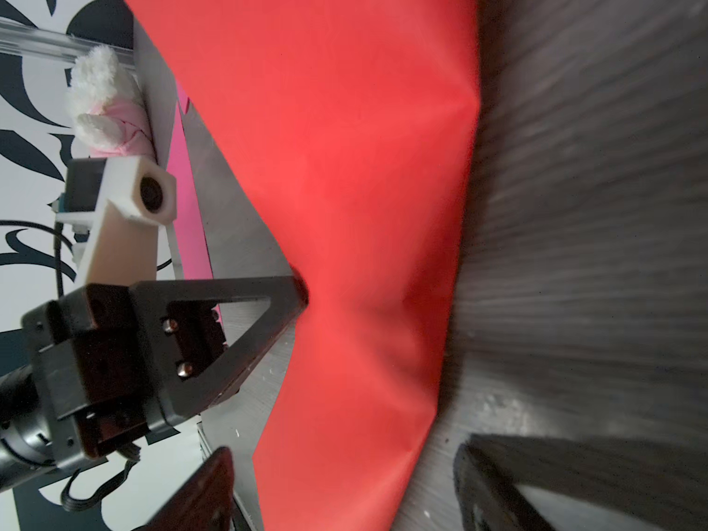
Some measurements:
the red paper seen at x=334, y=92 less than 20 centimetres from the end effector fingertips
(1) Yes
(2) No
1
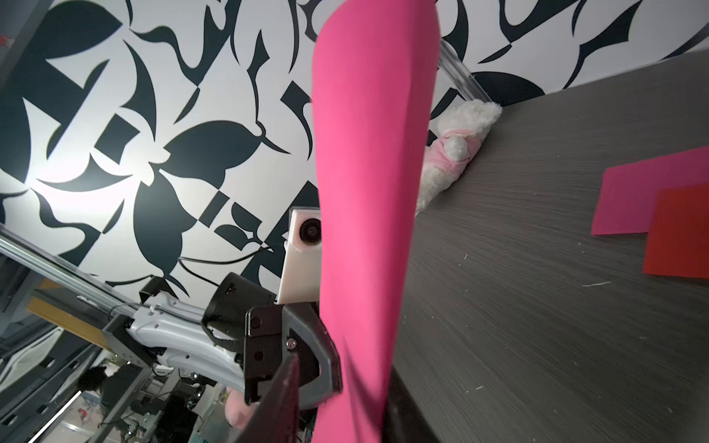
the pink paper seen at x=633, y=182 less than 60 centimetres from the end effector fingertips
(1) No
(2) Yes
2
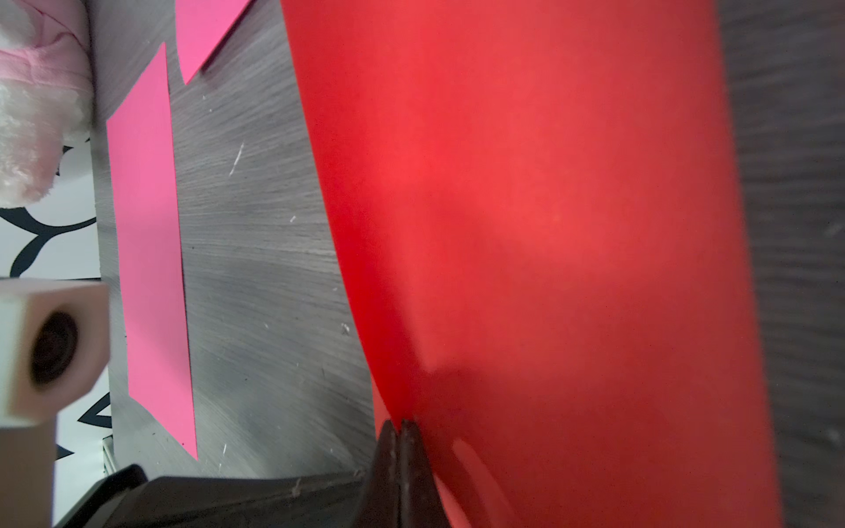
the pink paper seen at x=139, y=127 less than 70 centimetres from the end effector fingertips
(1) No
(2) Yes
2
